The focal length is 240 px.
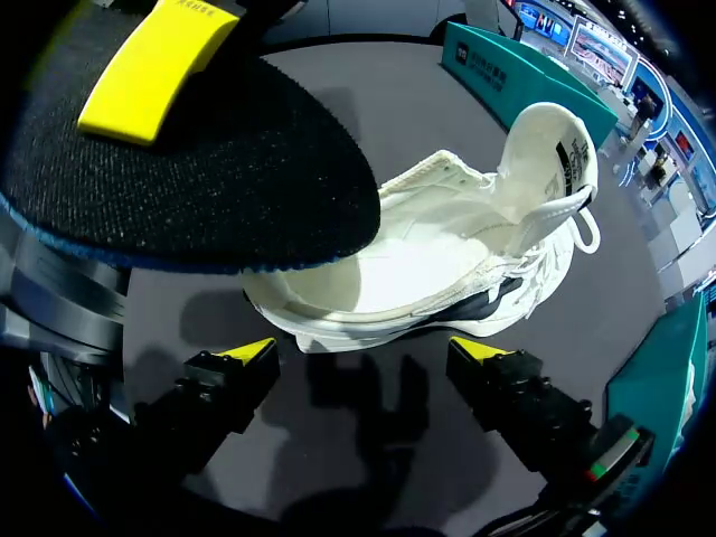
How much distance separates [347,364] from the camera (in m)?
0.180

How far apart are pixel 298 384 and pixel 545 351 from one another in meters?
0.239

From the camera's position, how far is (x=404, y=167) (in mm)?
271

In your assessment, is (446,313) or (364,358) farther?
(364,358)

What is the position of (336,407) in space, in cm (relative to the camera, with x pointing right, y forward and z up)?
(-2.2, 16.4, -12.2)

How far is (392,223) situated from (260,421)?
19.8 centimetres

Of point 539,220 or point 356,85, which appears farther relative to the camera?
point 356,85

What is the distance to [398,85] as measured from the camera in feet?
1.245

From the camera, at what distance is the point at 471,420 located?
6.08 inches

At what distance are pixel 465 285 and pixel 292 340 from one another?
0.151 m

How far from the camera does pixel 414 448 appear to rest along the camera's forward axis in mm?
147

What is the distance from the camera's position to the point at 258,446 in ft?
0.473

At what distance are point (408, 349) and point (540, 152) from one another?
0.171 meters

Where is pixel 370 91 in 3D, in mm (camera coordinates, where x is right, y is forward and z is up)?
(14, 366, 312)

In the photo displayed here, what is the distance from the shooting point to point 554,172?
3.33 inches

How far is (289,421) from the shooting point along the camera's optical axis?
0.517 ft

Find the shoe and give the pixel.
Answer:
(448, 257)

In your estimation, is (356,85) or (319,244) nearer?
(319,244)
